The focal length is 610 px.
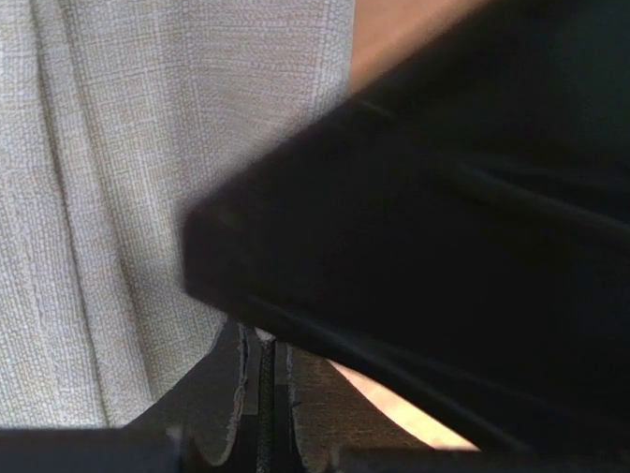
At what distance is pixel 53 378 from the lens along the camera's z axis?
12.6 cm

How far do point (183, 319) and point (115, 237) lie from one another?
0.085 feet

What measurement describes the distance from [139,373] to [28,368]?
0.024m

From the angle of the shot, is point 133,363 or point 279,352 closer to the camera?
point 279,352

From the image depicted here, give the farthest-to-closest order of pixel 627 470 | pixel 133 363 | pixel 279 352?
pixel 133 363, pixel 279 352, pixel 627 470

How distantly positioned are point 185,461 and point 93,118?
10.1 centimetres

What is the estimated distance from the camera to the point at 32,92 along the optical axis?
112 millimetres

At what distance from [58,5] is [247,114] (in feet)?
0.147

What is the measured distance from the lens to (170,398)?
0.087 metres

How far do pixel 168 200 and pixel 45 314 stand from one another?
35 mm

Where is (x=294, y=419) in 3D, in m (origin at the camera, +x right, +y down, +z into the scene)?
(-0.003, 0.024, 0.080)

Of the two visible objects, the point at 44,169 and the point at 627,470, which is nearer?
the point at 627,470

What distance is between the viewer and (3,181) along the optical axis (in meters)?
0.113

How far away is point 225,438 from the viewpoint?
72 mm

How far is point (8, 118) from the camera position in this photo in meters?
0.111

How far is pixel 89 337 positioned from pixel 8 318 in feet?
0.056

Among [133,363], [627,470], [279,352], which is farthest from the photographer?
[133,363]

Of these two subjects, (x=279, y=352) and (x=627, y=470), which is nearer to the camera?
(x=627, y=470)

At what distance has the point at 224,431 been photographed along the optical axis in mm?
75

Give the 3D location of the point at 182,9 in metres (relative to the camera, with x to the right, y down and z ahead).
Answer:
(-0.028, -0.047, 0.126)

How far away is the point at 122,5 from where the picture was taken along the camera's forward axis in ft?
0.390

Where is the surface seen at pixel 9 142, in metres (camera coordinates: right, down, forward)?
(-0.058, -0.018, 0.112)

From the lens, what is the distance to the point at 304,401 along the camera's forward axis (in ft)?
0.288
